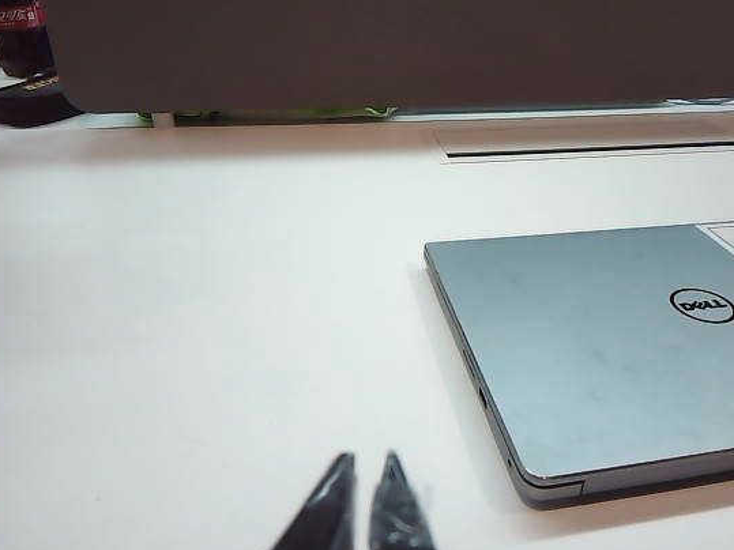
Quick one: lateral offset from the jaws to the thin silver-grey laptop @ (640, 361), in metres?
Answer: right 0.126
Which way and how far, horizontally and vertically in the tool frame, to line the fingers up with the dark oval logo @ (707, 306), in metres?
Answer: right 0.186, down 0.159
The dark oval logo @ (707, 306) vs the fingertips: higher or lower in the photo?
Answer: higher
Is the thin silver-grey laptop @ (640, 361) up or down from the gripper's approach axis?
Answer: down
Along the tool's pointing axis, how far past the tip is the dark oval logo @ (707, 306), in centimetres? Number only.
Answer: 26.4
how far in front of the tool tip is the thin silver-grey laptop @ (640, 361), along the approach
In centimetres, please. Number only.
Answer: 20.7
